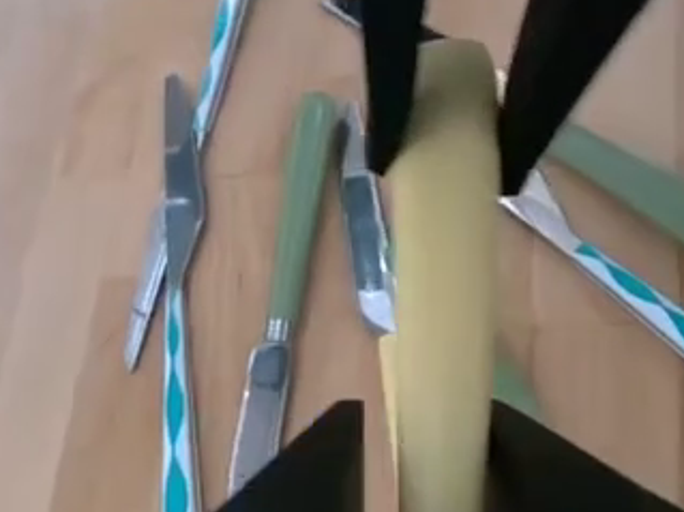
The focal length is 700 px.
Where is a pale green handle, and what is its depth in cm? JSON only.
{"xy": [316, 114], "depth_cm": 29.0}
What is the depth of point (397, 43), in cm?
10.3
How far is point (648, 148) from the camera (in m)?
0.241
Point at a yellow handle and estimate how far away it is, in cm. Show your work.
Position in the image: (444, 172)
Endpoints: (397, 304), (496, 304)
Size in pixels = 496 - 397 = 99 px
Real size ≈ 1.4 cm
Depth = focal length · real size / size in pixels = 700 · 1.4 / 99 = 9.9 cm
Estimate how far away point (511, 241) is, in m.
0.248
